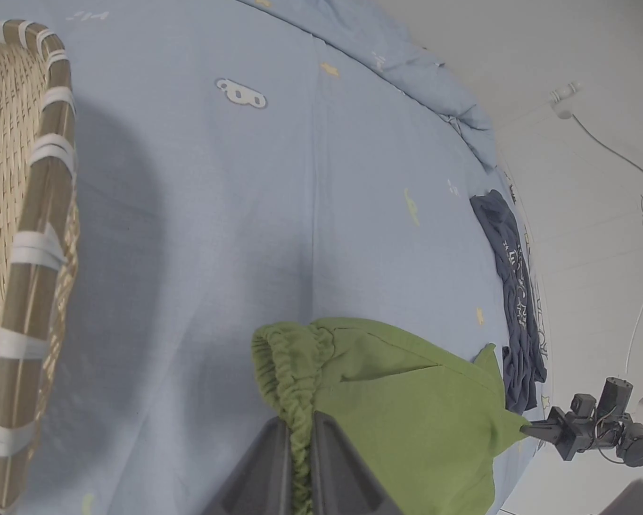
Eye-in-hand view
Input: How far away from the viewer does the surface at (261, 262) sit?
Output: About 16 cm
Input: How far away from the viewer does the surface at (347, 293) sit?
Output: About 20 cm
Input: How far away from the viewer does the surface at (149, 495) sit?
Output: About 7 cm
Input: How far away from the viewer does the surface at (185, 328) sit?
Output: About 12 cm
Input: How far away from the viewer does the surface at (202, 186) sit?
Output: About 16 cm
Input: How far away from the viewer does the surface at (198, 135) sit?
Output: About 17 cm
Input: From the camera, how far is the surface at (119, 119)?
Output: About 13 cm
